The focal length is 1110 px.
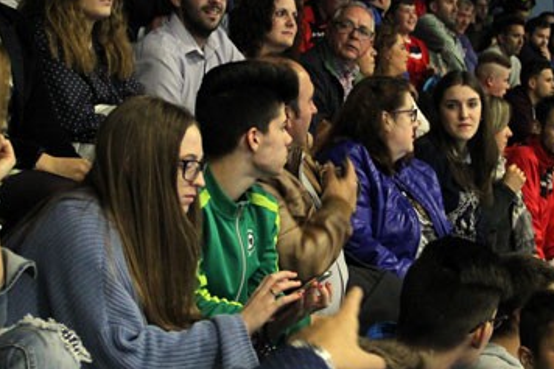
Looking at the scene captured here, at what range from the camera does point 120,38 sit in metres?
3.39

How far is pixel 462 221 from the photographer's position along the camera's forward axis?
173 inches

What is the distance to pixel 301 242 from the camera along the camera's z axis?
2923 mm

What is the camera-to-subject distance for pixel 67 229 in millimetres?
2201

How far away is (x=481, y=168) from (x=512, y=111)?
1.92m

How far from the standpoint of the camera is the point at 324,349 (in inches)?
47.0

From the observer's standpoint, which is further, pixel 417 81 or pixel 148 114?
pixel 417 81

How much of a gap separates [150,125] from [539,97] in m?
5.01

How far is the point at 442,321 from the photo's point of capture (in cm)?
270

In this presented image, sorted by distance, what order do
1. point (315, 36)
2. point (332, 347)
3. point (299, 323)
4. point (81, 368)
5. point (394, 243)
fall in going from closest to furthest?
point (332, 347) < point (81, 368) < point (299, 323) < point (394, 243) < point (315, 36)

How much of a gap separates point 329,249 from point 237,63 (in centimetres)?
56

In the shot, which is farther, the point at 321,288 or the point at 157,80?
the point at 157,80

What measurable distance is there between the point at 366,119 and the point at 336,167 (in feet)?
0.81

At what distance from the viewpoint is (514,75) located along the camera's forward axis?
27.9 feet

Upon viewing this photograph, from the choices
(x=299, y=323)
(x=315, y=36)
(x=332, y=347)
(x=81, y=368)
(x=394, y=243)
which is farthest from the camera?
(x=315, y=36)

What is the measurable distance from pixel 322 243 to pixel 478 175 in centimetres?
175

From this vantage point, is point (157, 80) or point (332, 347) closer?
point (332, 347)

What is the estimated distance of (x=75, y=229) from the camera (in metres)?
2.20

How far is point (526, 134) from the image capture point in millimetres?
6464

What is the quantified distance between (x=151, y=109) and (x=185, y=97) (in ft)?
4.78

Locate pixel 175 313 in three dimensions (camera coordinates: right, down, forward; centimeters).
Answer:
(-20, 26, 227)

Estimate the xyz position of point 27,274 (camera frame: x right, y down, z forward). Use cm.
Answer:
(-45, 16, 205)

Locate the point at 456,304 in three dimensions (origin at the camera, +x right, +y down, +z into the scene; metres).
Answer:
(0.44, 0.30, 2.71)
